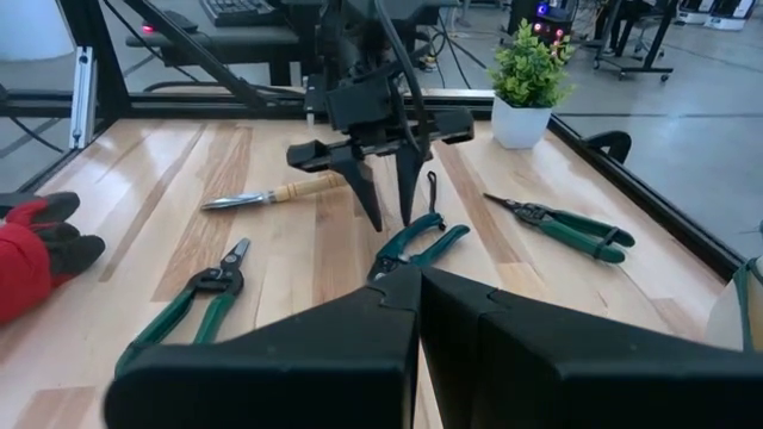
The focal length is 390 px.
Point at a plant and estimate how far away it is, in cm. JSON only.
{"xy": [528, 76], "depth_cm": 53.4}
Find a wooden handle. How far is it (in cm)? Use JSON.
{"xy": [290, 191], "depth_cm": 44.7}
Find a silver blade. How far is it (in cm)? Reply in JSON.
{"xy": [247, 198], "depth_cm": 43.3}
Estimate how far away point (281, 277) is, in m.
0.35
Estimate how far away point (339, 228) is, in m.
0.41
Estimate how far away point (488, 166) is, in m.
0.55
